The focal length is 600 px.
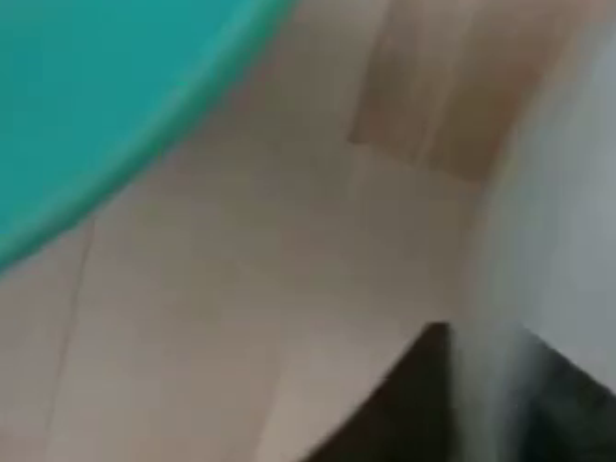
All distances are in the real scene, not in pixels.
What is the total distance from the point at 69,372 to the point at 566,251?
10.7 centimetres

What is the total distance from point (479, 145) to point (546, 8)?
3.0 centimetres

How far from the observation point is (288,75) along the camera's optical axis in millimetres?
119

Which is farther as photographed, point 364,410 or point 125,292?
point 125,292

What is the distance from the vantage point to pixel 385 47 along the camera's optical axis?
4.61 inches

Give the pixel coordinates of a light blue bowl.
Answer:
(12, 89)

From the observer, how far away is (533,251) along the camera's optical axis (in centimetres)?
12.2

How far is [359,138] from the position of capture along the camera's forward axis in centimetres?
12.1

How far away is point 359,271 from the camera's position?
0.13m

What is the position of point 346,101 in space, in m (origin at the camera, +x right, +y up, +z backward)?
(0.008, 0.026, -0.119)

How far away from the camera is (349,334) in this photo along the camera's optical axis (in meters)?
0.13

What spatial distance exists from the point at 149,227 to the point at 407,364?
0.07m

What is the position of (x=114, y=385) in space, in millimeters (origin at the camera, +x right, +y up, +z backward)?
(-40, -32, -133)

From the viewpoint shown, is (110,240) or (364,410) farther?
(110,240)

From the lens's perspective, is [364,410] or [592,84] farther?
[592,84]

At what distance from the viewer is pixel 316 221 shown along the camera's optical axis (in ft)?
0.41

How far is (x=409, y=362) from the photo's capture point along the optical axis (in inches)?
3.34

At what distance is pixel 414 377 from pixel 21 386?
92 millimetres
